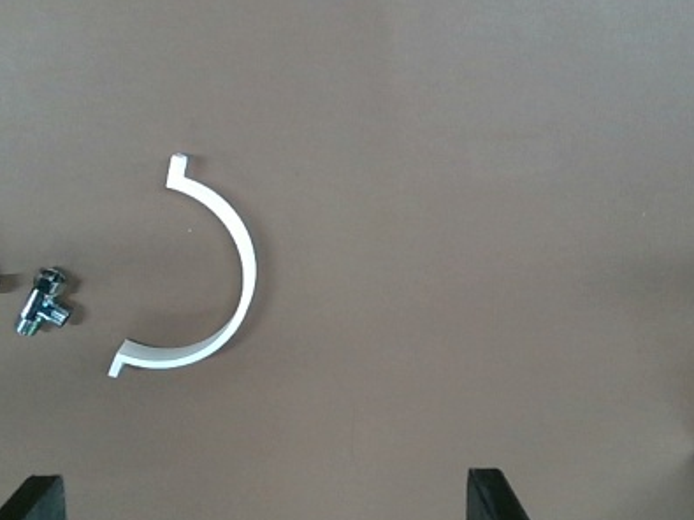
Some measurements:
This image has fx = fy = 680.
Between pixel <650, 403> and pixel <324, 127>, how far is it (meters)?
~0.362 m

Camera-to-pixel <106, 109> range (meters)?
It's about 0.534 m away.

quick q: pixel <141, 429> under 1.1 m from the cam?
Yes

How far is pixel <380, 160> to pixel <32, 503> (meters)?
Straight line: 0.440 m.

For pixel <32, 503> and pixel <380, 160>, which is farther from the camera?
That's pixel <380, 160>.

